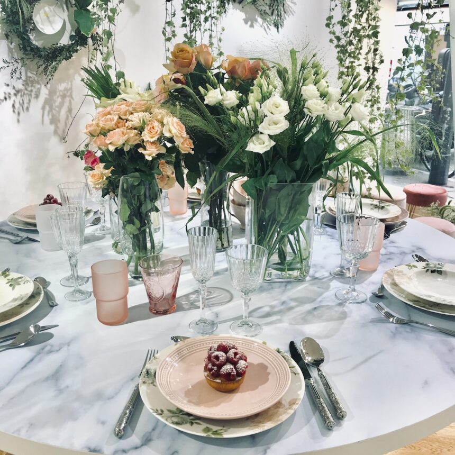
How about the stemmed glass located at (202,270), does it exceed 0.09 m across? no
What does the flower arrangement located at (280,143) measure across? 0.47 m
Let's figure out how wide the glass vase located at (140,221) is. 0.10 m
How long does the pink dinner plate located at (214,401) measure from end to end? 0.23 m
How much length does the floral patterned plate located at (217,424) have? 0.25 m
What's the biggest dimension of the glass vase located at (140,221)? 0.23 m
